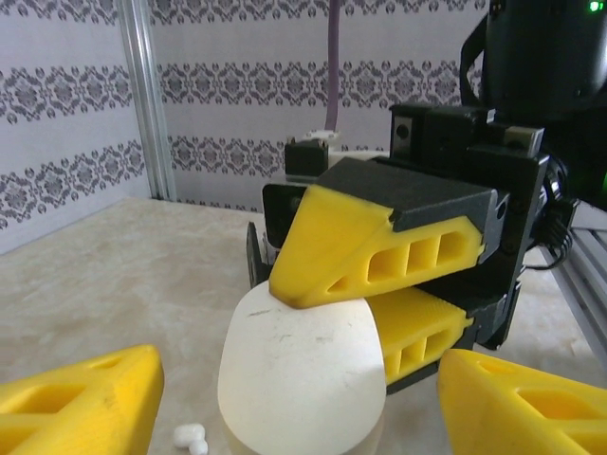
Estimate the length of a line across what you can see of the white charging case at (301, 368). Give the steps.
Physical size ≈ 3.9 cm
Endpoints: (220, 368), (383, 368)
Size in pixels = 383 − 220 = 163 px
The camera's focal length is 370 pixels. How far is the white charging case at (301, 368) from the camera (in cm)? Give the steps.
Distance = focal length × physical size ÷ size in pixels = 370 × 3.9 ÷ 163 = 8.9 cm
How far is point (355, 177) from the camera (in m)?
0.12
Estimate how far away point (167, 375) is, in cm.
31.4
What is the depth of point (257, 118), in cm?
67.2
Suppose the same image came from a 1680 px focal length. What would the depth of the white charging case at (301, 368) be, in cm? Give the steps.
Distance = focal length × physical size ÷ size in pixels = 1680 × 3.9 ÷ 163 = 40.2 cm
